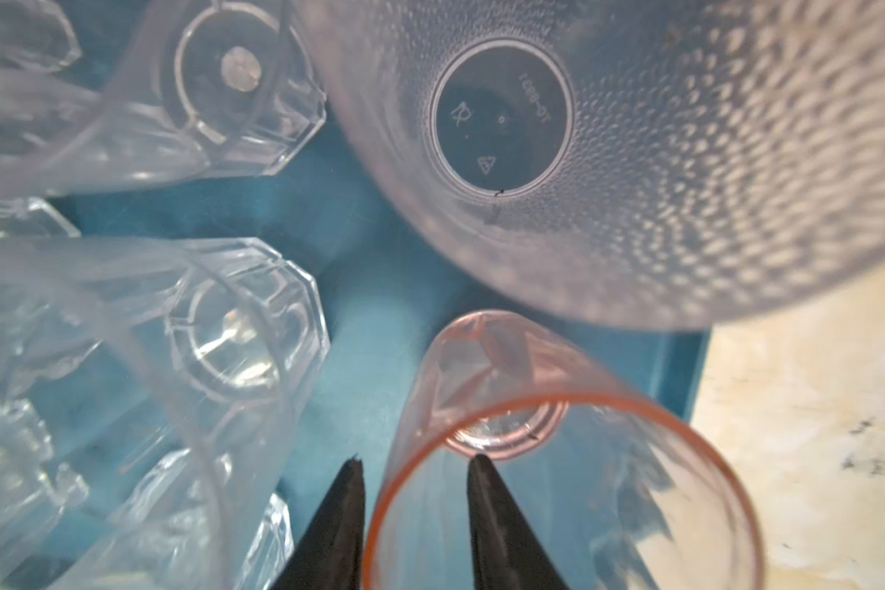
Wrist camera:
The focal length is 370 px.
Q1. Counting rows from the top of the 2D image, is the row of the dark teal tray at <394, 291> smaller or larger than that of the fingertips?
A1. smaller

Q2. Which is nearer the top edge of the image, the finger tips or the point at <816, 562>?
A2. the finger tips

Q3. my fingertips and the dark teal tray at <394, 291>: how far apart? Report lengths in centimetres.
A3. 6.3

